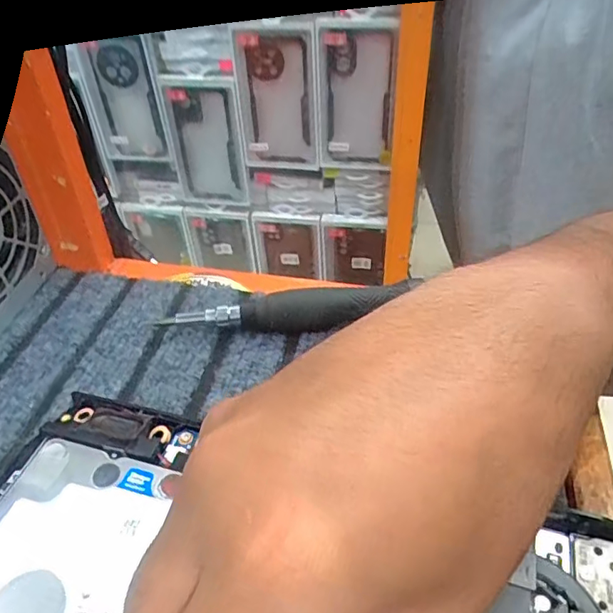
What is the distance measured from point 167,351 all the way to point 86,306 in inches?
2.54

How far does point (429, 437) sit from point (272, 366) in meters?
0.17

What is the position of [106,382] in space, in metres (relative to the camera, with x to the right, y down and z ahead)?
(-0.099, 0.037, 0.272)

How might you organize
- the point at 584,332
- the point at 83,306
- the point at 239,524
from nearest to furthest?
the point at 239,524 → the point at 584,332 → the point at 83,306

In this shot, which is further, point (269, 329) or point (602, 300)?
point (269, 329)

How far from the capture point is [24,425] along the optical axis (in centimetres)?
25.4

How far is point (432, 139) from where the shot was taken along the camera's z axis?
0.91m

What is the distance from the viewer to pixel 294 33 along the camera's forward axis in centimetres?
65.7

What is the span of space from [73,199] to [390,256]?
584mm

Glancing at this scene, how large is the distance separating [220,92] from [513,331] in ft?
2.24

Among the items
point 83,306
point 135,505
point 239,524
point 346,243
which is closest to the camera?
point 239,524

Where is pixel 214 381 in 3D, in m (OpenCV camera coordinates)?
(-0.045, 0.037, 0.270)

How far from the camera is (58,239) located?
0.33 meters

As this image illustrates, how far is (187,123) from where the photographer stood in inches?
30.30

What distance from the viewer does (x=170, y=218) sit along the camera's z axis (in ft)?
2.93

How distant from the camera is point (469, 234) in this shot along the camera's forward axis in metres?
0.85

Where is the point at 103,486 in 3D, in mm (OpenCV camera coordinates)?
(-77, 68, 209)

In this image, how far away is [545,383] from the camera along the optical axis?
0.12 m

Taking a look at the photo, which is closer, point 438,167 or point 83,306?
point 83,306

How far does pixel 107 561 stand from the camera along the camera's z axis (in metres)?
0.19

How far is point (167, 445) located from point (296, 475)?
13.1 cm

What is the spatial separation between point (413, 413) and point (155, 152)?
30.83 inches
